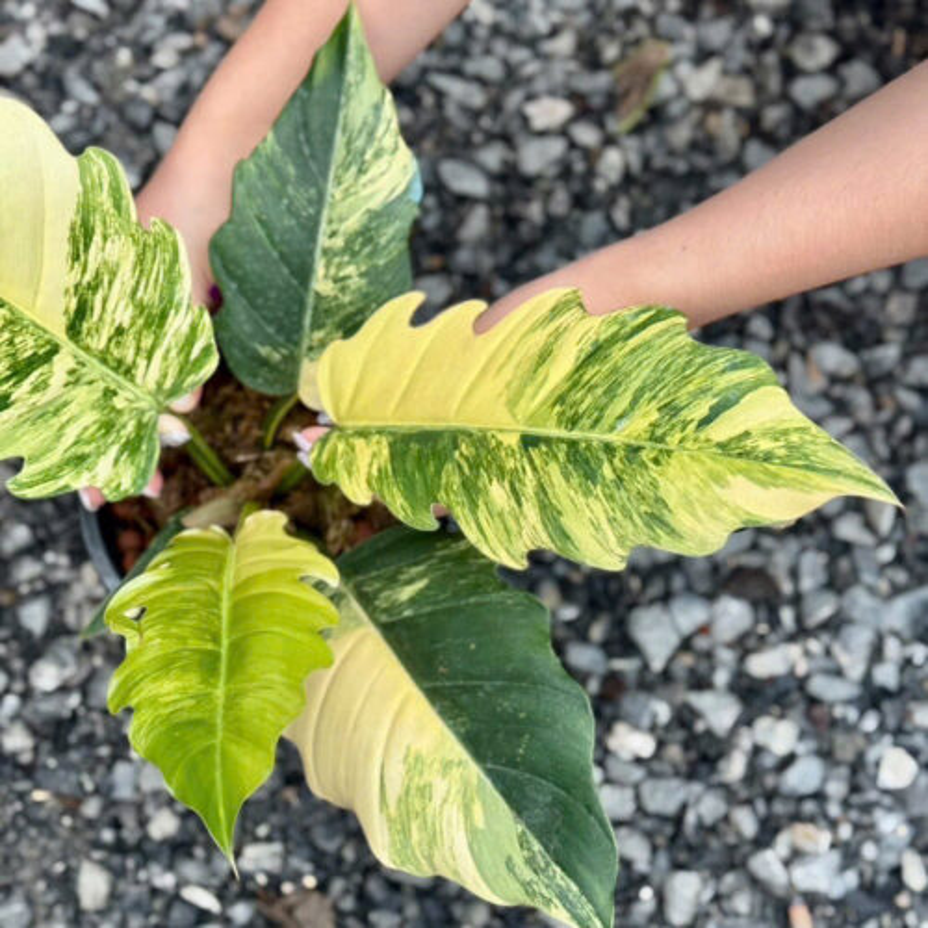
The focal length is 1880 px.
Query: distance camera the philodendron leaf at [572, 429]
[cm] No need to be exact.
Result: approx. 79 cm
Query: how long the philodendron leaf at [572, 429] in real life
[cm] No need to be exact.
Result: approx. 25 cm
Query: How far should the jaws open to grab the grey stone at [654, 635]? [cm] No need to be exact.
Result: approx. 3 cm
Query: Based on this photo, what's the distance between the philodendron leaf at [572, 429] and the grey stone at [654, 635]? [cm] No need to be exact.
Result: approx. 35 cm
